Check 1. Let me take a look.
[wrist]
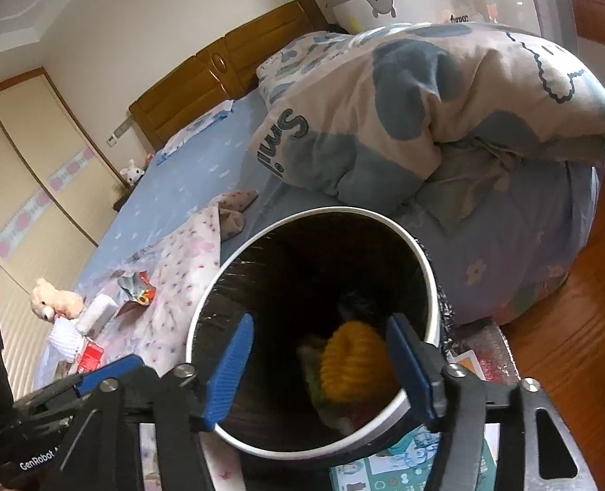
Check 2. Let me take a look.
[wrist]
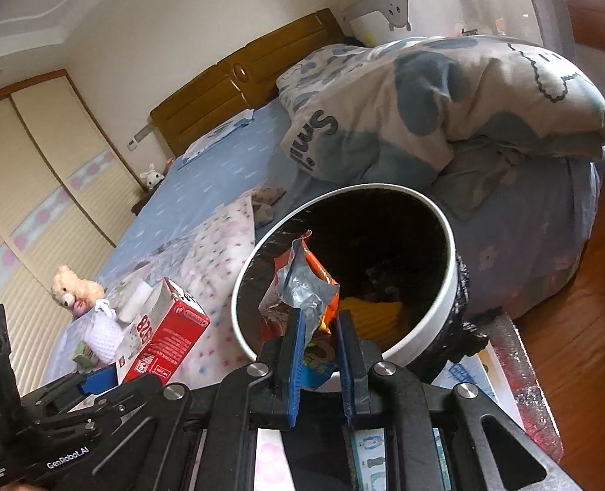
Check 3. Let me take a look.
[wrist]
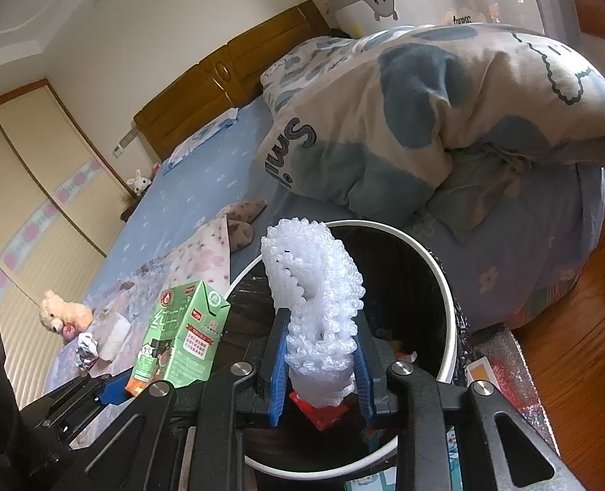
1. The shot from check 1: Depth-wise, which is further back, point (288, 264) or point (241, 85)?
Point (241, 85).
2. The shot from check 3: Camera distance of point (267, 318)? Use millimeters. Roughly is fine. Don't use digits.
Two hundred sixty-eight millimetres.
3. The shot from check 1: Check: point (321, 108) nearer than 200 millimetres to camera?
No.
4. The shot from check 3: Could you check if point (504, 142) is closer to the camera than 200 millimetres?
No.
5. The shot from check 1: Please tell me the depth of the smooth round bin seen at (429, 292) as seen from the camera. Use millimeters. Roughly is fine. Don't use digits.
One hundred forty-six millimetres.
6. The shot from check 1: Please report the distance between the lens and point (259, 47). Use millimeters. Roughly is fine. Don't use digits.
One thousand seven hundred seventeen millimetres.
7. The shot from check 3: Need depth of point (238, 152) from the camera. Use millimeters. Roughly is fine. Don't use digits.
One thousand fifty-two millimetres.
